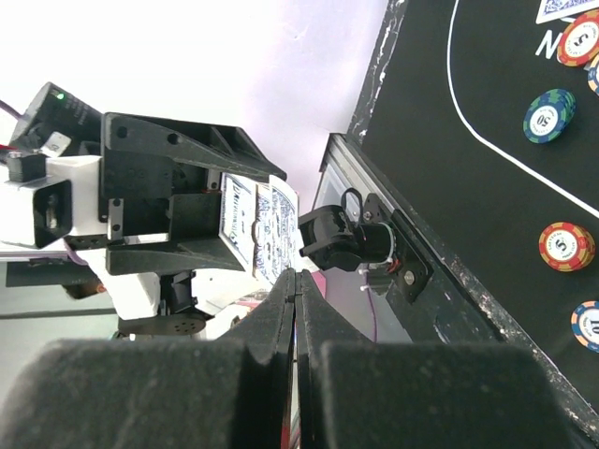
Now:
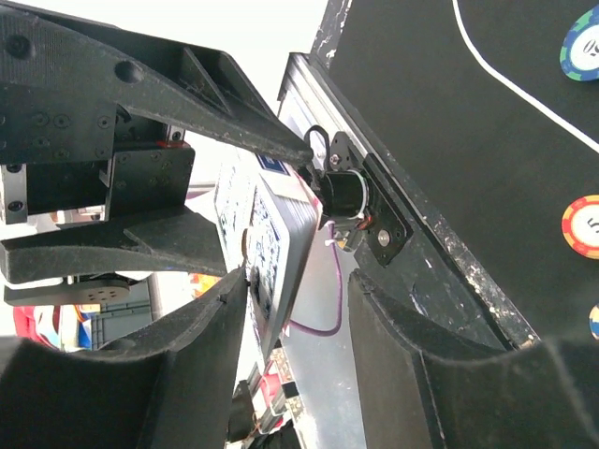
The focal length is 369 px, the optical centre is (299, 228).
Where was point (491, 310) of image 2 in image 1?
[502, 331]
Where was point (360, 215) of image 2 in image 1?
[389, 260]
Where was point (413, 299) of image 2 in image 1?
[436, 329]
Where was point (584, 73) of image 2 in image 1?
[540, 137]
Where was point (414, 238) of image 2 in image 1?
[434, 276]
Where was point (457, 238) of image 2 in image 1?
[469, 273]
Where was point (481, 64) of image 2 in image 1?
[474, 135]
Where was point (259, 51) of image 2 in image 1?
[306, 133]
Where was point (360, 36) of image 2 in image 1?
[385, 119]
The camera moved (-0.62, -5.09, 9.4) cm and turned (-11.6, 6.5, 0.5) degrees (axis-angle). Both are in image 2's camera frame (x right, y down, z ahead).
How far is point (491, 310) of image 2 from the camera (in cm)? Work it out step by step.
Match in image 1: (502, 331)
Lens distortion: small
With the camera's turn undone = (502, 331) rotated by (11.6, -6.5, -0.5) degrees = (445, 249)
Parallax in y = 249 - 310 = -61 px
Pixels from centre = 249 - 228 = 21 px
Depth = (focal length * move down - pixels from centre * move ahead) / parallax = (369 * (-5.09) - 21 * 9.4) / (-61) = (-1878.21 - 197.4) / (-61) = -2075.61 / (-61) = 34.0 cm
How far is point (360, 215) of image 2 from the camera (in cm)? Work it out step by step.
Match in image 1: (389, 260)
Lens distortion: small
With the camera's turn undone = (389, 260) rotated by (11.6, -6.5, -0.5) degrees = (346, 184)
Parallax in y = 184 - 215 = -31 px
Pixels from centre = 184 - 228 = -44 px
Depth = (focal length * move down - pixels from centre * move ahead) / parallax = (369 * (-5.09) - (-44) * 9.4) / (-31) = (-1878.21 - (-413.6)) / (-31) = -1464.61 / (-31) = 47.2 cm
